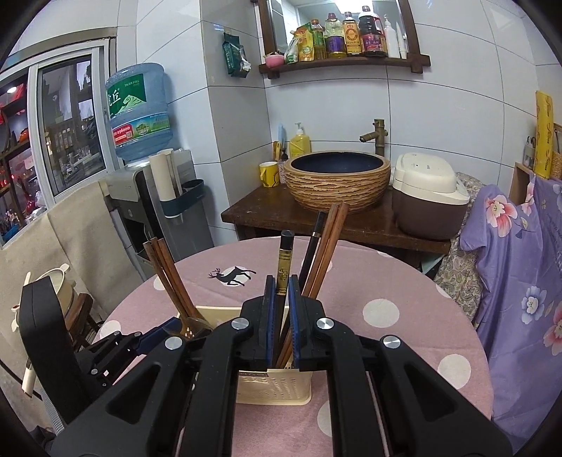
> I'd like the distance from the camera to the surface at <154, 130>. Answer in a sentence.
The range from the camera to the surface at <154, 130> is 25.6 inches.
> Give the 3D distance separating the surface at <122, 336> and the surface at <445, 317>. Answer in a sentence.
The surface at <445, 317> lies at a distance from the surface at <122, 336> of about 19.1 inches.
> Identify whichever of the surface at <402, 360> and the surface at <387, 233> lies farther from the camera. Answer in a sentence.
Out of the surface at <402, 360> and the surface at <387, 233>, the one further from the camera is the surface at <387, 233>.
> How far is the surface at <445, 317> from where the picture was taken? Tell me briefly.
The surface at <445, 317> sits 11.4 inches from the camera.
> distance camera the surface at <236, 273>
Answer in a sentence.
The distance between the lens and the surface at <236, 273> is 19.3 inches.
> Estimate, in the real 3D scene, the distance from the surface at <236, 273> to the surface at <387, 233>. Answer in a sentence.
A string stretched from the surface at <236, 273> to the surface at <387, 233> would measure 16.3 inches.
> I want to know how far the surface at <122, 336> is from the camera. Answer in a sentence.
The distance between the camera and the surface at <122, 336> comes out to 5.8 inches.
